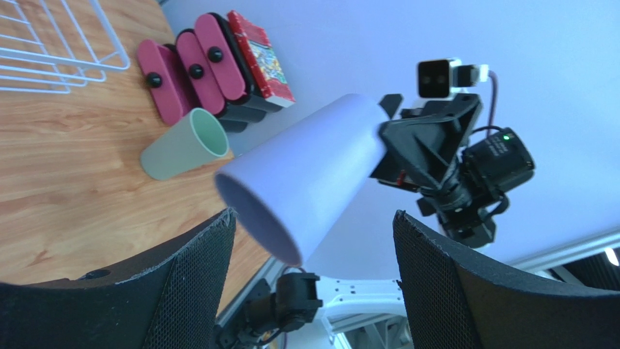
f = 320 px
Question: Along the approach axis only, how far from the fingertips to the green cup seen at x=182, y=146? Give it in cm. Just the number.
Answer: 26.5

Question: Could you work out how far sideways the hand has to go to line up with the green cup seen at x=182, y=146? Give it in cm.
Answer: left: 20.6

